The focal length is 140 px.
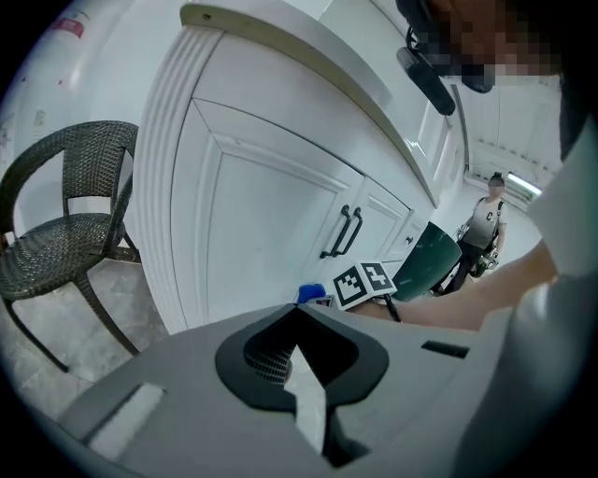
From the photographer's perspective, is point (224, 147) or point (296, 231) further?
point (296, 231)

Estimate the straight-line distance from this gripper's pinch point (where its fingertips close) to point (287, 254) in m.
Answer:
0.153

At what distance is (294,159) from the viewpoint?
176 millimetres

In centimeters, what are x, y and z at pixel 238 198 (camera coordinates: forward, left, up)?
(17.2, 7.7, 4.9)

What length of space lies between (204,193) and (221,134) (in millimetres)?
71

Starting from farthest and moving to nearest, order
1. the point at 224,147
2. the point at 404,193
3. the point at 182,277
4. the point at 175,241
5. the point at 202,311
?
1. the point at 404,193
2. the point at 202,311
3. the point at 182,277
4. the point at 175,241
5. the point at 224,147

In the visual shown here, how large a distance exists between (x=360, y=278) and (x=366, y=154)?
218 mm

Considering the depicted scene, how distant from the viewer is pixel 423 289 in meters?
1.089

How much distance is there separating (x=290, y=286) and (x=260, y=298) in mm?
72

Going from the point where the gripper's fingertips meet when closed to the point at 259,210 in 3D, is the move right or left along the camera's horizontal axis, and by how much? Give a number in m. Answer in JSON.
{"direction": "left", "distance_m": 0.062}

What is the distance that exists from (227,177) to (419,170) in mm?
455

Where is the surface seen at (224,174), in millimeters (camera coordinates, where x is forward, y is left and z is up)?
(149, 87, 73)

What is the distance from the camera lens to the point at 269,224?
0.694 feet

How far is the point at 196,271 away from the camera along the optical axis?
0.189 metres

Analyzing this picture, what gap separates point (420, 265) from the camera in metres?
1.049

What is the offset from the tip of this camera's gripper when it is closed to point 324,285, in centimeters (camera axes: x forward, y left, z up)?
(26.7, -6.6, -8.5)

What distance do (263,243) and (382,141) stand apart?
29.5 cm

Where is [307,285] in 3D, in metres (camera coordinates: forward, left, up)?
(0.328, -0.023, -0.119)

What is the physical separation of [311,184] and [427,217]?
0.702 meters

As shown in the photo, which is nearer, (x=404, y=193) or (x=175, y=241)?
(x=175, y=241)

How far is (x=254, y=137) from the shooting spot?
14.1cm

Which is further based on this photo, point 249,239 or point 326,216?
point 326,216

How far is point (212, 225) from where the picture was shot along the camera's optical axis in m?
0.172

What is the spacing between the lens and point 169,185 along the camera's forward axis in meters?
0.122

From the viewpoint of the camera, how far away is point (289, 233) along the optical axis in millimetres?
238

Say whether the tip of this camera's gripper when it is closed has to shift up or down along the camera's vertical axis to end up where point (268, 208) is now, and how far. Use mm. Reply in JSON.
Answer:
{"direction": "up", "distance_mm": 92}

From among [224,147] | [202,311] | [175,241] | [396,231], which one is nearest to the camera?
[224,147]
